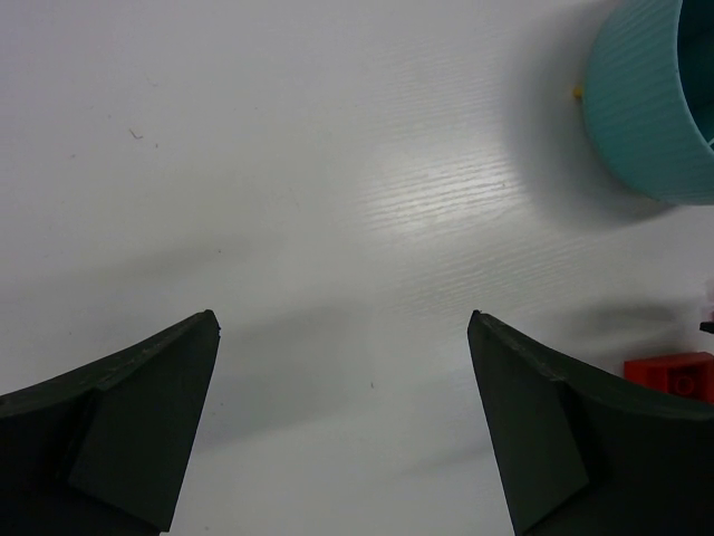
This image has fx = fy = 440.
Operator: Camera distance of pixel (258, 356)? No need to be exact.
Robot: About 0.29 metres from the camera.
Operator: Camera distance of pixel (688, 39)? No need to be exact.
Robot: About 0.26 metres from the camera.
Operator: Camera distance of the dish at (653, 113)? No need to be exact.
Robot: About 0.22 metres from the camera.
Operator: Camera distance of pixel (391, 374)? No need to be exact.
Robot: About 0.30 metres from the camera.
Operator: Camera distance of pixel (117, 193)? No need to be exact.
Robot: About 0.27 metres from the camera.
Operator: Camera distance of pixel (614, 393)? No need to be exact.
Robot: About 0.08 metres from the camera.
